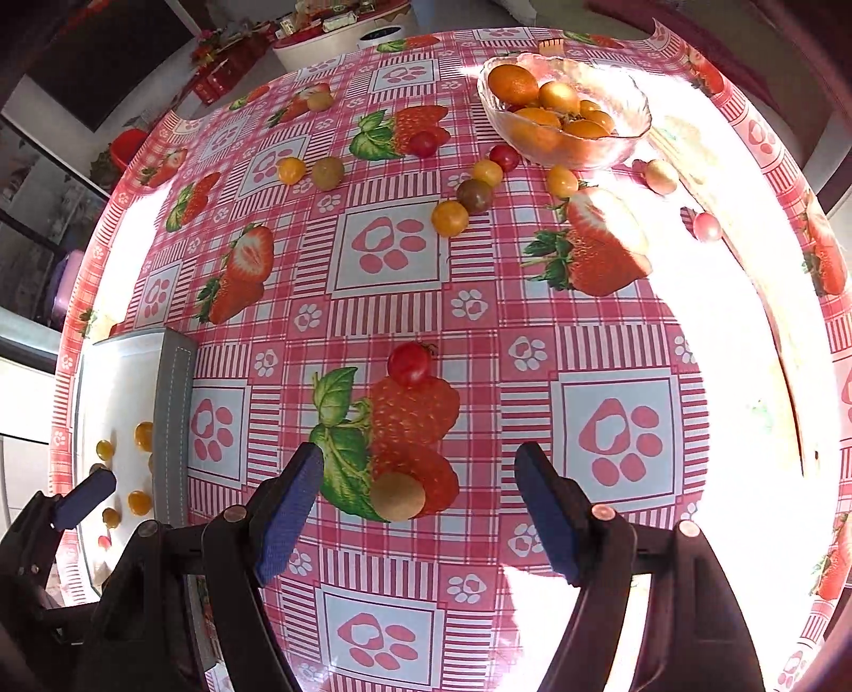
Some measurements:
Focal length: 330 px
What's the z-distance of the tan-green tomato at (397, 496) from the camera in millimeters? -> 140
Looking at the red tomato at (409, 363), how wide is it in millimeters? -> 22
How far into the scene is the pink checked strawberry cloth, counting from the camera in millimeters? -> 193
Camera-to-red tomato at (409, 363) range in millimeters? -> 157
